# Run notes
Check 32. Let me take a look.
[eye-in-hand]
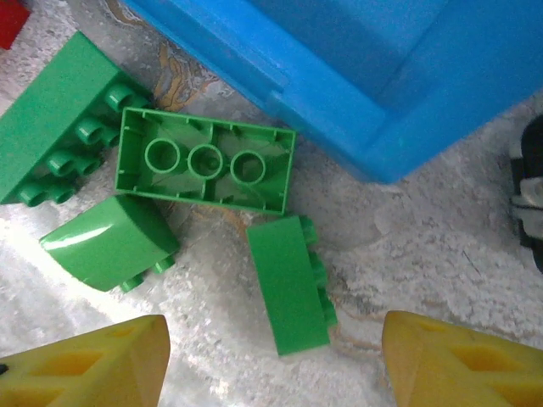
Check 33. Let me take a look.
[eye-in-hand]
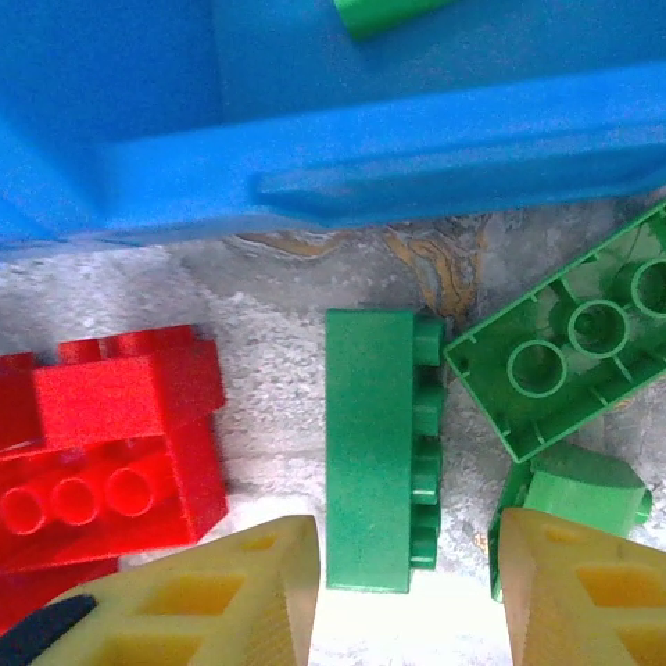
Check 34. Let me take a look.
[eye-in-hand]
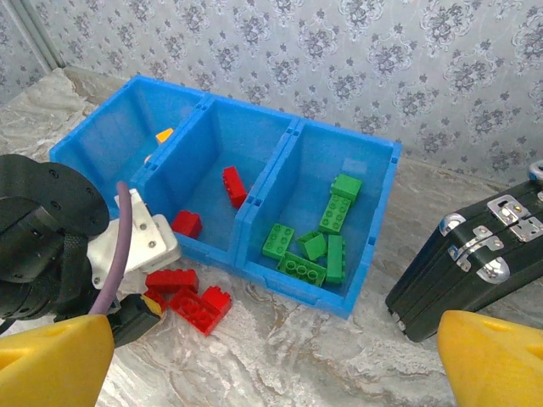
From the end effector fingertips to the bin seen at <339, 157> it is 44.1 cm.
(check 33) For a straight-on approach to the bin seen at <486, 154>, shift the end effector 1.2 cm right and 6.1 cm up.
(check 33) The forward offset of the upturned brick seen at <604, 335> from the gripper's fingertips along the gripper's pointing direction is 4.9 cm.
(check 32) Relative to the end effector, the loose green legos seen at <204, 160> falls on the left.
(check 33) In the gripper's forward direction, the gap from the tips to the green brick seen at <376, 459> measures 2.5 cm.
